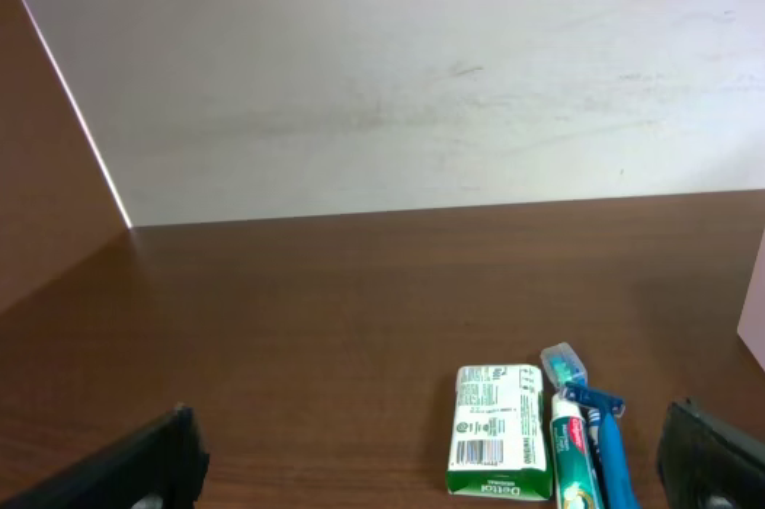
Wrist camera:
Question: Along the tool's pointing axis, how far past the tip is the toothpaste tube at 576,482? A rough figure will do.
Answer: Around 10 cm to go.

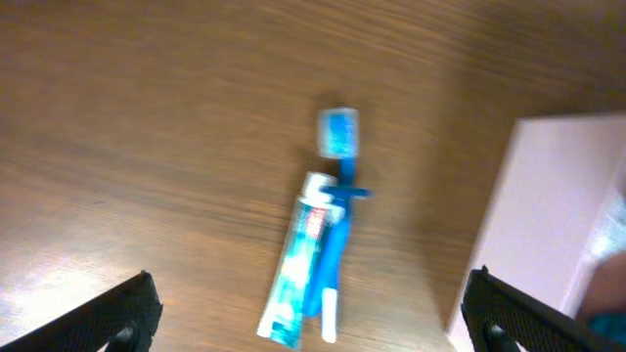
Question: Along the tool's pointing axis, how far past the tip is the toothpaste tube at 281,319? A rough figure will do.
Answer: Around 11 cm to go.

